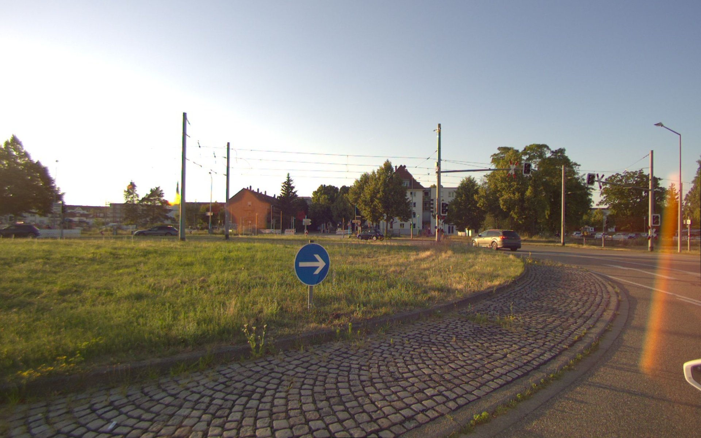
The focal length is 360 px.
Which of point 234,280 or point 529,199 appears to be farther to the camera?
point 529,199

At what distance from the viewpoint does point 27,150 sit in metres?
58.0

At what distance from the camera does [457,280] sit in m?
8.03

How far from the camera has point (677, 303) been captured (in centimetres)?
707

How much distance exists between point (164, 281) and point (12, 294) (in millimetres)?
2121

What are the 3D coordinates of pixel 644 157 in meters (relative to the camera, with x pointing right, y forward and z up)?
(26.01, 32.05, 5.48)

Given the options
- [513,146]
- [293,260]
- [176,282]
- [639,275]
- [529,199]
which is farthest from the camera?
[513,146]

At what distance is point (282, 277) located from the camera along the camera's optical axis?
7.36 m

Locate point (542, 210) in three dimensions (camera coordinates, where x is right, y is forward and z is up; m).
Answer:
(27.00, 51.24, 1.55)

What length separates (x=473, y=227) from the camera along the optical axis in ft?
228

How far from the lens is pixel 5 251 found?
11.1 metres

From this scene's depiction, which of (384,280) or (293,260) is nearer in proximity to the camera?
(293,260)

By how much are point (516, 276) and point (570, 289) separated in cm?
151

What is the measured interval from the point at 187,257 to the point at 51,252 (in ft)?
13.6

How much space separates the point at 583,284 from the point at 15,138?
252ft

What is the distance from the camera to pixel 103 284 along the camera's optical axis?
6229mm

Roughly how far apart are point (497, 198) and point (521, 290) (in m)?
39.8

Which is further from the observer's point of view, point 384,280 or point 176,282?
point 384,280

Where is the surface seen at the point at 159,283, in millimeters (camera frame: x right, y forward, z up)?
(-3530, 6565, -1088)

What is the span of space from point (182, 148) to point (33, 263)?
17357mm

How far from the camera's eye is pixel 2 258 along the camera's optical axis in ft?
31.1

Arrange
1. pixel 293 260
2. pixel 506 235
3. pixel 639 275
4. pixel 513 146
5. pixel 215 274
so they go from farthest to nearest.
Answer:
pixel 513 146, pixel 506 235, pixel 639 275, pixel 215 274, pixel 293 260

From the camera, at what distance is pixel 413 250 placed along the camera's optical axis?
16.6 meters
